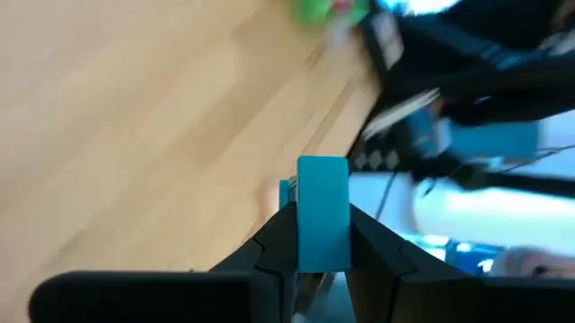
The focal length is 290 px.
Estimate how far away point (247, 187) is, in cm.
35.7
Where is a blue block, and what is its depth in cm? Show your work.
Position in the image: (324, 218)
Endpoints: (322, 157), (324, 272)
Apparent span = √((324 - 322)² + (272 - 157)²) = 115 px
Real span ≈ 3.5 cm
Depth = focal length · real span / apparent span = 290 · 3.5 / 115 = 8.8 cm
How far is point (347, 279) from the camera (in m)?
0.090
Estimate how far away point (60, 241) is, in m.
0.216
